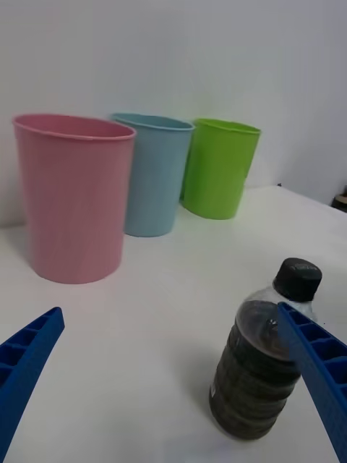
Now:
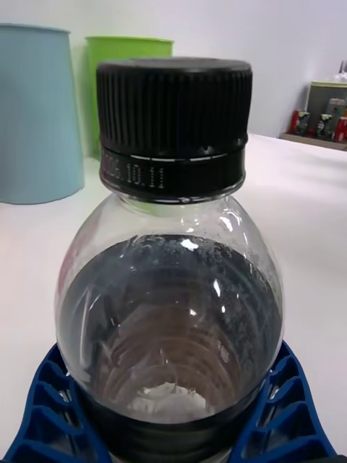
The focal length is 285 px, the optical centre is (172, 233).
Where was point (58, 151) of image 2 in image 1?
[167, 204]
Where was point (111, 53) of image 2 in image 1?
[214, 136]
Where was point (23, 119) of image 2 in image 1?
[153, 182]
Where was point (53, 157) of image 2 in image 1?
[163, 207]
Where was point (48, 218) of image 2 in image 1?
[152, 250]
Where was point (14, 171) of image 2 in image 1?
[135, 213]
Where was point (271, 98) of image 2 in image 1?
[332, 165]
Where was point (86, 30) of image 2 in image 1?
[196, 112]
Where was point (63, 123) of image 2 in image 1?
[175, 186]
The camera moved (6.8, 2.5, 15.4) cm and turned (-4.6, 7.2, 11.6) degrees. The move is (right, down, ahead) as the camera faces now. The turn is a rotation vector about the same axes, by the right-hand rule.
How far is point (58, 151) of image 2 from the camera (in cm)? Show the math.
Same point in image 1: (167, 204)
Lens distortion: small
Without the rotation = (167, 204) rotated by (4.6, -7.2, -11.6) degrees = (123, 186)
Parallax in x = 123 - 58 = 65 px
Pixels from centre = 123 - 172 = -49 px
Depth = (focal length · move right - pixels from centre · move ahead) / parallax = (285 · 6.8 - (-49) · 15.4) / 65 = (1938 - (-754.6)) / 65 = 2692.6 / 65 = 41.4 cm
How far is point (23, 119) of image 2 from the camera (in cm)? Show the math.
Same point in image 1: (153, 182)
Lens distortion: small
Without the rotation = (153, 182) rotated by (4.6, -7.2, -11.6) degrees = (103, 166)
Parallax in x = 103 - 23 = 80 px
Pixels from centre = 103 - 172 = -69 px
Depth = (focal length · move right - pixels from centre · move ahead) / parallax = (285 · 6.8 - (-69) · 15.4) / 80 = (1938 - (-1062.6)) / 80 = 3000.6 / 80 = 37.5 cm
